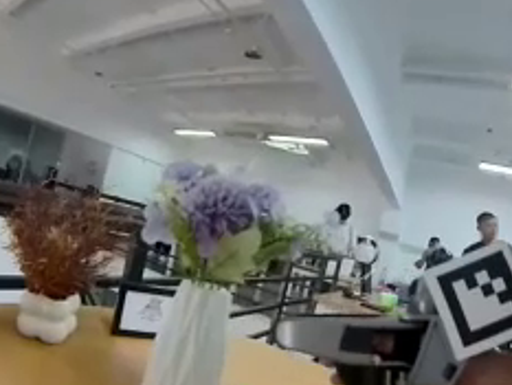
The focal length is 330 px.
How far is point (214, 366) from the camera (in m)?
0.279
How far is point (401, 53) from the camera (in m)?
3.035
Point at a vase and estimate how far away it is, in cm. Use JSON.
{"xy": [185, 348], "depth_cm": 27.6}
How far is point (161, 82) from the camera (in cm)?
510.8
